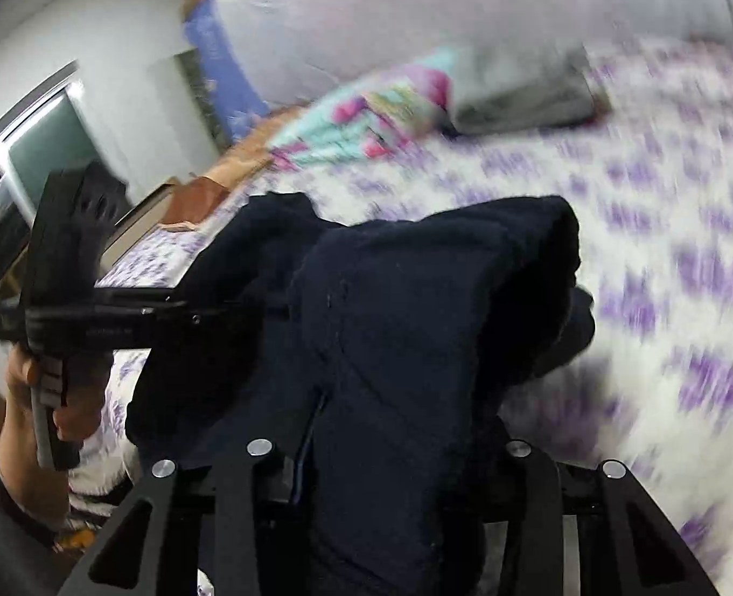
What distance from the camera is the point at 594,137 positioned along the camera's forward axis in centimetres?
32.8

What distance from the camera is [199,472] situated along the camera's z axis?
6.8 centimetres

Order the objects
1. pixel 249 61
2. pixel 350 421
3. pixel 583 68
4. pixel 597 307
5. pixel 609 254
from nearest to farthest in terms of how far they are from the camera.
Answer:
pixel 350 421, pixel 597 307, pixel 609 254, pixel 583 68, pixel 249 61

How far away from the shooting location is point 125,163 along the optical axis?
1258 mm

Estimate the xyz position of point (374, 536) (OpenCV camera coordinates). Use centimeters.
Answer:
(0.1, 5.4, 6.1)

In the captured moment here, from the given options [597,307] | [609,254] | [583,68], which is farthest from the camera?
[583,68]

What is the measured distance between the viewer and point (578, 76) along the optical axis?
32.2cm

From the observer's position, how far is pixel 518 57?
388mm

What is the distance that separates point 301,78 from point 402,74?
23.42 inches

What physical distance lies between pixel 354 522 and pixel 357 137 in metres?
0.563

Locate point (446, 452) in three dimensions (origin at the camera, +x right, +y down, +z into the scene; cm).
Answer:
(1.7, 3.4, 6.6)

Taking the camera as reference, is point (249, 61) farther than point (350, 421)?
Yes

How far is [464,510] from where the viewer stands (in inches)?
2.47

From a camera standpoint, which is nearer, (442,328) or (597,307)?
(442,328)

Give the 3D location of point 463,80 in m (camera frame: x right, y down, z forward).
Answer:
(0.152, -0.356, 0.441)

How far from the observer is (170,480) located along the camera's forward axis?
0.196 ft

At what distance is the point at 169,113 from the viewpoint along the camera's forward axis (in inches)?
51.95

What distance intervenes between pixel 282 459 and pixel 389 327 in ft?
0.145

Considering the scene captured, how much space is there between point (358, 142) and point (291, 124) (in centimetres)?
27.8

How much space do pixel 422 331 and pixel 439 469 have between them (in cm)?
3.3

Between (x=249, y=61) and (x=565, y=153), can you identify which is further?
(x=249, y=61)

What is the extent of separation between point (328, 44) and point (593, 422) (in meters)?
1.083

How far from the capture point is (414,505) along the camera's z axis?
63 mm
